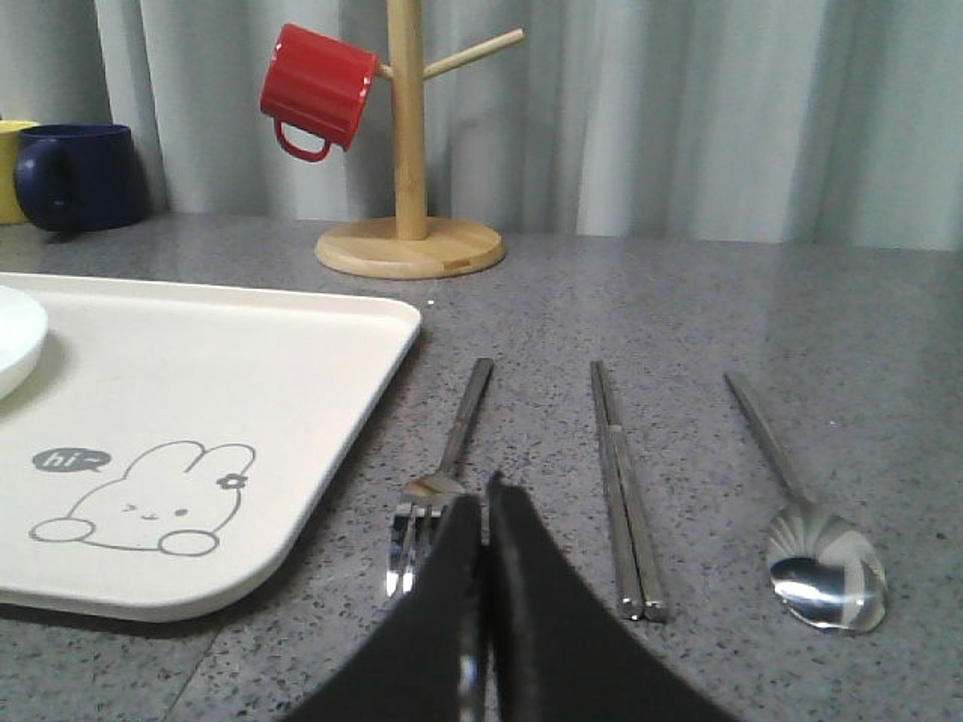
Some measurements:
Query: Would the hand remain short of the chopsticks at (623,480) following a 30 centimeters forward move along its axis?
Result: no
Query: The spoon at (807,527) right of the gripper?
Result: yes
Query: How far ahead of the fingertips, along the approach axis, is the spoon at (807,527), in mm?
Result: Approximately 128 millimeters.
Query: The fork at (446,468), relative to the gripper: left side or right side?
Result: Left, judging by the image.
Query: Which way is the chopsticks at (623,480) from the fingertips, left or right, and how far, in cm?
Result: It comes to 5.4 centimeters to the right.
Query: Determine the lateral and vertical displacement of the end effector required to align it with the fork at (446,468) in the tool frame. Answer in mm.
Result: Aligning the claw with the fork at (446,468) in the gripper frame takes 17 millimeters to the left and 82 millimeters down.
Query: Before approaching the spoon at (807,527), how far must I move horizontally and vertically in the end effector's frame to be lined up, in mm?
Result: Go 113 millimeters to the right and 83 millimeters down.
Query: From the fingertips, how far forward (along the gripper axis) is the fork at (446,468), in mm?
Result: Close to 165 millimeters.
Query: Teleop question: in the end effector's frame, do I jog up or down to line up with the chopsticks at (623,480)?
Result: It's down in the gripper's frame.
